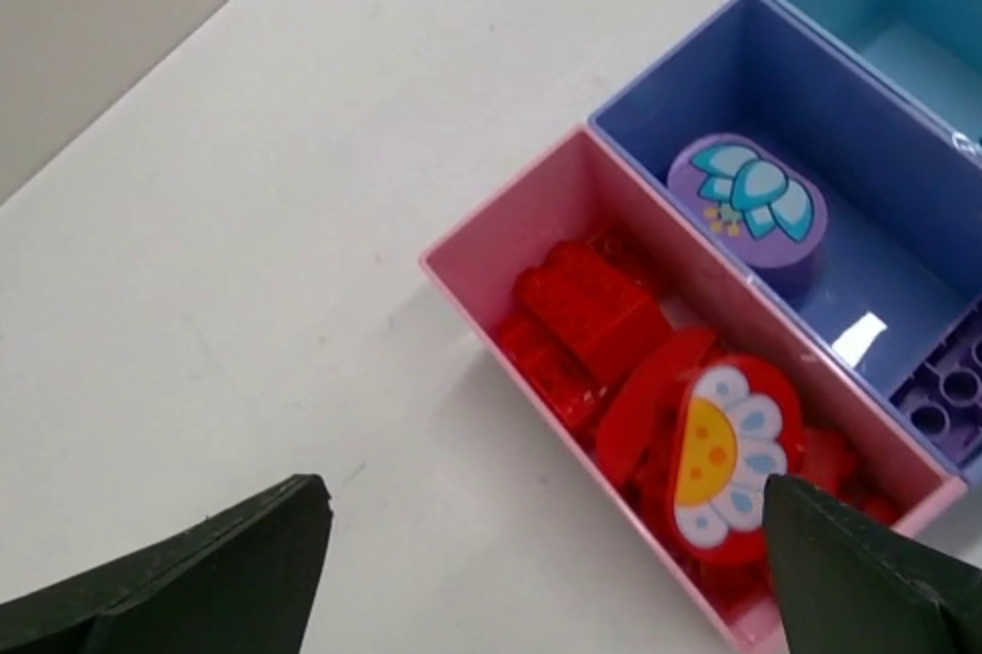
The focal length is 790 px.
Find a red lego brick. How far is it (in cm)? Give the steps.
Pixel: (601, 317)
Edges: (559, 341), (624, 276)
Size in the image = sqrt((624 - 559)^2 + (341 - 276)^2) = 92 px
Real size: about 3.2 cm
Depth = focal length * real size / size in the image = 790 * 3.2 / 92 = 27.5 cm
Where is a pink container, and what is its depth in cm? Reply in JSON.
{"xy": [579, 187], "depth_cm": 28.3}
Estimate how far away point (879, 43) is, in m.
0.323
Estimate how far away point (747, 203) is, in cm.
28.0
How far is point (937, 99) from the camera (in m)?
0.310
